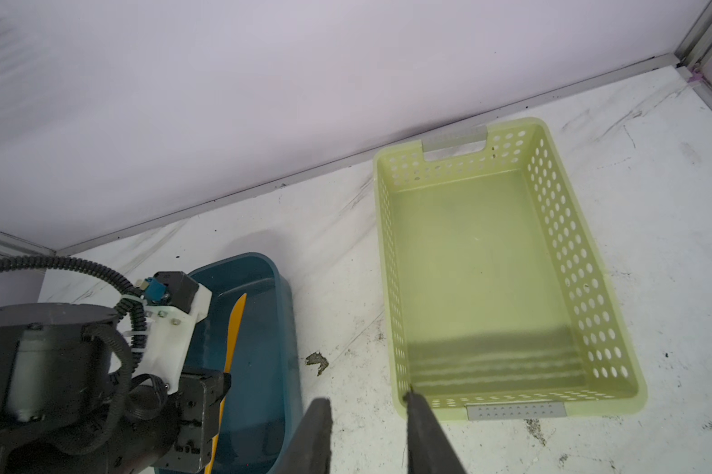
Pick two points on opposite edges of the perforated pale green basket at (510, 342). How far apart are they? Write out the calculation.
Physical size: about 29.5 cm
Edges: (495, 124), (521, 417)
Apparent size = sqrt((521 - 495)^2 + (417 - 124)^2) = 294 px
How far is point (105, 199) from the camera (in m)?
0.525
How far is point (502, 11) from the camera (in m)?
0.375
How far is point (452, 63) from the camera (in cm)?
42.2
